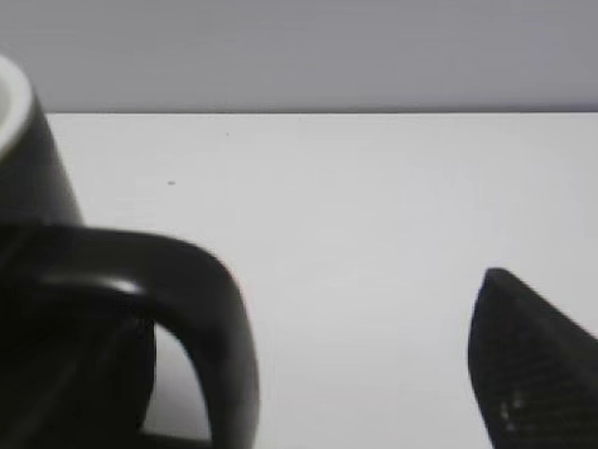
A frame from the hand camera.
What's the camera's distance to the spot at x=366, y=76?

Roughly 270 millimeters.

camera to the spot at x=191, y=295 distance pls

Roughly 80 millimeters.

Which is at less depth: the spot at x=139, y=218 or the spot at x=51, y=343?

The spot at x=51, y=343.

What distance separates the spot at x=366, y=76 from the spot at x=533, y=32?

Roughly 72 millimeters.

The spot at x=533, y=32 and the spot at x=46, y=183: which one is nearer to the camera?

The spot at x=46, y=183.

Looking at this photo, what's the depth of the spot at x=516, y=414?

Roughly 101 millimeters.

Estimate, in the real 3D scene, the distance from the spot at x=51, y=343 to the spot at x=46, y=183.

Roughly 23 millimeters.

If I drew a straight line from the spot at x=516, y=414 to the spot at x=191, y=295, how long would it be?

Roughly 58 millimeters.

